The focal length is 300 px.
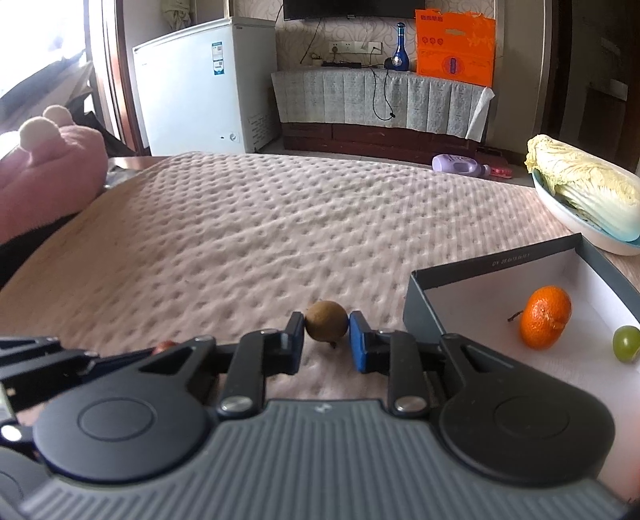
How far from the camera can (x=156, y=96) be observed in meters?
1.517

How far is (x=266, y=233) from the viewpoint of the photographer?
0.267 metres

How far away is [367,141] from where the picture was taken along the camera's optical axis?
159.7 cm

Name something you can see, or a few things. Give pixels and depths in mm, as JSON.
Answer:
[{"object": "box", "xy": [496, 265], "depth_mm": 171}, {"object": "brown fruit", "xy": [326, 326], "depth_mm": 140}, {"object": "cloth", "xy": [279, 223], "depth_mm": 276}]

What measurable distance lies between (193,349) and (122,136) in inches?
95.83

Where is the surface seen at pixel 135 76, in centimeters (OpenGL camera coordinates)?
(-137.0, 123.1, -155.6)

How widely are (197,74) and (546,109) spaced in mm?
2202

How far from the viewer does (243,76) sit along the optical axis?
4.633ft

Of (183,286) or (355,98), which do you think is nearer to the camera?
(183,286)

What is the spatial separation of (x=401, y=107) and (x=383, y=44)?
0.581 m

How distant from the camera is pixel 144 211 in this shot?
308mm

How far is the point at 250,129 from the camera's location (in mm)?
1623

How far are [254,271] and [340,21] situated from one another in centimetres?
200.5

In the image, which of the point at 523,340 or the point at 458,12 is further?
the point at 458,12

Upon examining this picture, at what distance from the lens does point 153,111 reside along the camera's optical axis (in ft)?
5.219

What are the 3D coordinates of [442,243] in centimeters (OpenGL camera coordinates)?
(10.4, 0.3, -25.0)

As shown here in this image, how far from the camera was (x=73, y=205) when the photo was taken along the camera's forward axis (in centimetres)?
26.8

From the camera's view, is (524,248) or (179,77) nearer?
(524,248)
